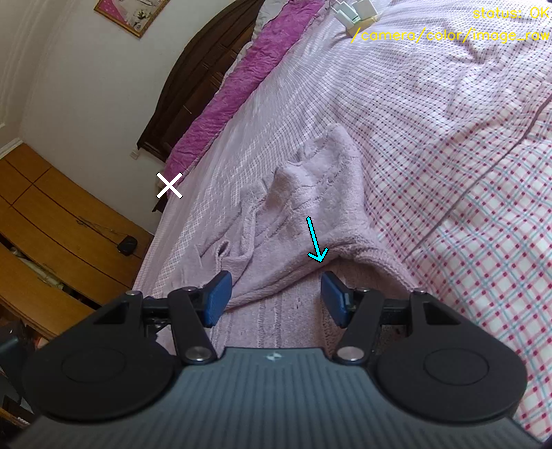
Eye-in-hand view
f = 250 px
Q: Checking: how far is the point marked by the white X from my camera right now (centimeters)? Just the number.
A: 169.1
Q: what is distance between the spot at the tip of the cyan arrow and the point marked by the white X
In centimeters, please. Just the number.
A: 171.1
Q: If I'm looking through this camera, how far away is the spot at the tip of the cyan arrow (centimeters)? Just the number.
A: 18.8
